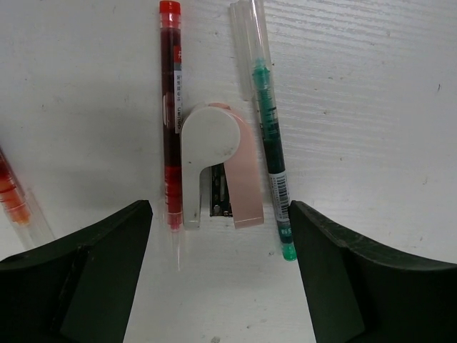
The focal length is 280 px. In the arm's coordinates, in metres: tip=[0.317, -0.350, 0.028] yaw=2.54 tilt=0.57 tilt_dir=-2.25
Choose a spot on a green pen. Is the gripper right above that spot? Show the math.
Green pen: pixel (246, 13)
Where the gripper would land: (219, 205)
Gap right in the image ≈ 0.014 m
Gap up in the image ≈ 0.093 m
Image right, in the arm's axes = (cos(yaw), sin(yaw)) = (cos(2.54), sin(2.54)) = (-0.824, 0.566)
Image up, in the arm's axes = (-sin(yaw), cos(yaw)) = (-0.566, -0.824)
Move = gap right · image right + gap up · image up = 0.014 · (-0.824, 0.566) + 0.093 · (-0.566, -0.824) = (-0.064, -0.069) m
New position = tip + move = (0.317, -0.350) + (-0.064, -0.069) = (0.253, -0.419) m
Distance to move = √((-0.064)² + (-0.069)²) = 0.094 m
Lined up (within 0.02 m)? 0.094 ≥ 0.02, so no
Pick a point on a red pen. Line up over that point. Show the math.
Red pen: pixel (172, 103)
Where the gripper would land: (219, 205)
Gap right in the image ≈ -0.023 m
Gap up in the image ≈ 0.052 m
Image right, in the arm's axes = (cos(yaw), sin(yaw)) = (cos(2.54), sin(2.54)) = (-0.824, 0.566)
Image up, in the arm's axes = (-sin(yaw), cos(yaw)) = (-0.566, -0.824)
Move = gap right · image right + gap up · image up = -0.023 · (-0.824, 0.566) + 0.052 · (-0.566, -0.824) = (-0.010, -0.056) m
New position = tip + move = (0.317, -0.350) + (-0.010, -0.056) = (0.307, -0.406) m
Distance to move = √((-0.010)² + (-0.056)²) = 0.057 m
Lined up already (within 0.02 m)? 0.057 ≥ 0.02, so no
